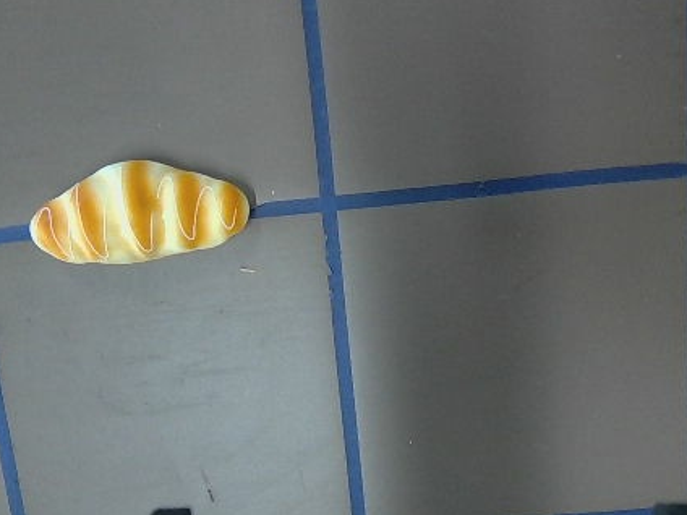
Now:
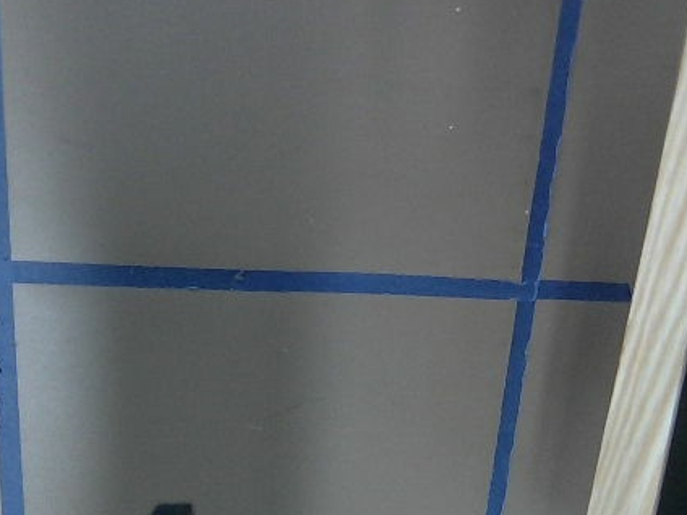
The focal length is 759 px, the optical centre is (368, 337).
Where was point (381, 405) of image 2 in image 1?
[595, 271]
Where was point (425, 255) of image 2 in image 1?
[612, 152]
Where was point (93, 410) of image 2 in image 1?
[392, 295]
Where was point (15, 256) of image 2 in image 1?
[337, 192]
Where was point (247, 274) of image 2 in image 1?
[487, 184]
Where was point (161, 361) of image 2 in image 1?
[434, 254]
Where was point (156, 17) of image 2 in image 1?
[413, 21]
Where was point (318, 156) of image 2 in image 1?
[527, 93]
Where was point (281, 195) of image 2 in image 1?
[504, 124]
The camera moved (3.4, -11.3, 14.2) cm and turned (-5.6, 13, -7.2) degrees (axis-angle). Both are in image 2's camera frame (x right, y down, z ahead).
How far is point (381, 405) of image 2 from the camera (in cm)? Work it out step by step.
Match in image 1: (595, 271)
Lens distortion: small
With the camera's turn undone = (595, 271) rotated by (5.6, -13, 7.2) degrees = (429, 217)
Parallax in y = 217 - 405 = -188 px
Pixels from centre = 217 - 337 = -120 px
Depth = (focal length · move down - pixels from centre · move ahead) / parallax = (759 · (-11.3) - (-120) · 14.2) / (-188) = (-8576.7 - (-1704)) / (-188) = -6872.7 / (-188) = 36.6 cm
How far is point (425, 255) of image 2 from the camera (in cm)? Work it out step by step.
Match in image 1: (612, 152)
Lens distortion: small
With the camera's turn undone = (612, 152) rotated by (5.6, -13, 7.2) degrees = (461, 103)
Parallax in y = 103 - 255 = -152 px
Pixels from centre = 103 - 337 = -234 px
Depth = (focal length · move down - pixels from centre · move ahead) / parallax = (759 · (-11.3) - (-234) · 14.2) / (-152) = (-8576.7 - (-3322.8)) / (-152) = -5253.9 / (-152) = 34.6 cm
